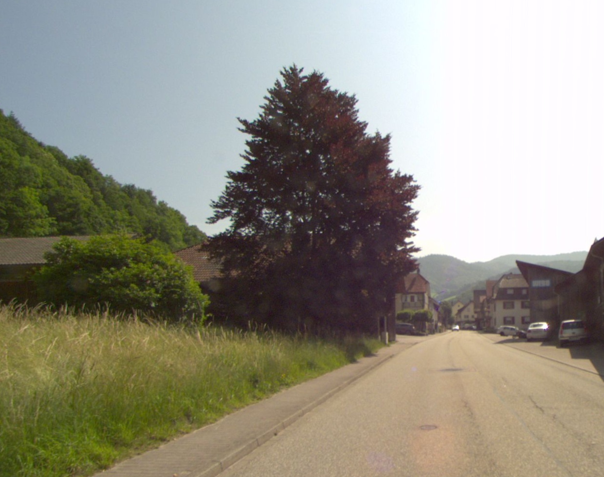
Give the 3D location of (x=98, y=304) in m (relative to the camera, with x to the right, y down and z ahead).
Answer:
(-9.57, 3.57, 25.70)

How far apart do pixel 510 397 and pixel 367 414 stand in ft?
10.2

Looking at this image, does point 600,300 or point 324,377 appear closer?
point 324,377

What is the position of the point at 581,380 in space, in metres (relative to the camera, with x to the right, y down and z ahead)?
(7.63, 3.76, 10.26)

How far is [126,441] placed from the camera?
5.93 metres

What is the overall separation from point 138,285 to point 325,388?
54.2 ft

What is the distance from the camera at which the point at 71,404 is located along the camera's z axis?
585cm

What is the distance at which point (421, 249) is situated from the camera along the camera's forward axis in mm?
24051

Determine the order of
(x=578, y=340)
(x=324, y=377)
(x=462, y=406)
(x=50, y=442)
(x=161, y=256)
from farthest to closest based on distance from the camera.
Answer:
(x=161, y=256), (x=578, y=340), (x=324, y=377), (x=462, y=406), (x=50, y=442)

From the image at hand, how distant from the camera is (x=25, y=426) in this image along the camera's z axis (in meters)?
5.09

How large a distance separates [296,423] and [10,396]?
3.68m

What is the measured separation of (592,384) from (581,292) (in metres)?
20.1

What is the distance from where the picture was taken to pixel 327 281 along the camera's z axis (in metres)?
19.1

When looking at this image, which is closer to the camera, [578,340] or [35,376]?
[35,376]

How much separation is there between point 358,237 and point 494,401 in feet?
40.6

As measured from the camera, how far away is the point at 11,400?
228 inches

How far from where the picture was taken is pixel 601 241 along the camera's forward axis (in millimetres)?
19158

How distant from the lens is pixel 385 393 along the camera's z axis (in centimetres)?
1026

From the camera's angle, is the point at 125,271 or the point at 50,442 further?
the point at 125,271

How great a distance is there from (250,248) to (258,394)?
12369 mm

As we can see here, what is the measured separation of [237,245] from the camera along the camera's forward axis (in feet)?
73.5

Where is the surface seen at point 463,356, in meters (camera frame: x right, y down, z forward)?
(7.52, 5.37, 19.19)

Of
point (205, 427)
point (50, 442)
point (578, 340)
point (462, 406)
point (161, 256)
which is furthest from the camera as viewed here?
point (161, 256)
